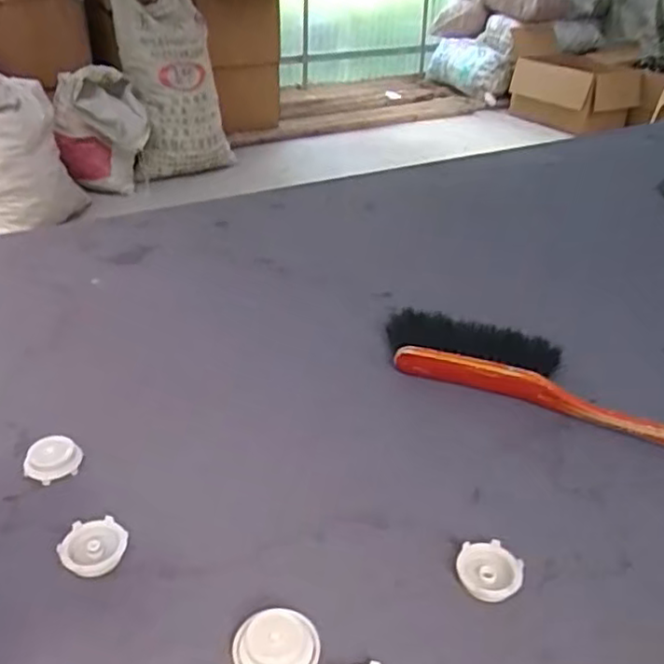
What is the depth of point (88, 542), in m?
0.554
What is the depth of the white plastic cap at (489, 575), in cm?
56.5
